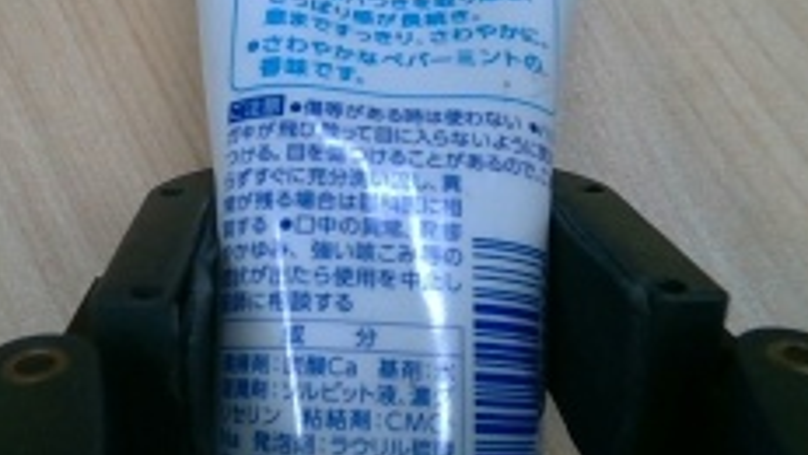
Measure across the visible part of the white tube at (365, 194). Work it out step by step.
True span ≈ 3.6 cm
Edge pixels: (215, 194), (550, 194)
Span in pixels = 550 - 215 = 335 px
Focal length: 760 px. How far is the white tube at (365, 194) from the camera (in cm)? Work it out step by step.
Depth = focal length × true span / span in pixels = 760 × 3.6 / 335 = 8.2 cm
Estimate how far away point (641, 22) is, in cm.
11.8
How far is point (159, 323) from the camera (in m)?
0.067
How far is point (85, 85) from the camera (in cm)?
11.5
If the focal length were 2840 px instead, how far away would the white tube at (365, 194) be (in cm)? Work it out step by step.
Depth = focal length × true span / span in pixels = 2840 × 3.6 / 335 = 30.5 cm
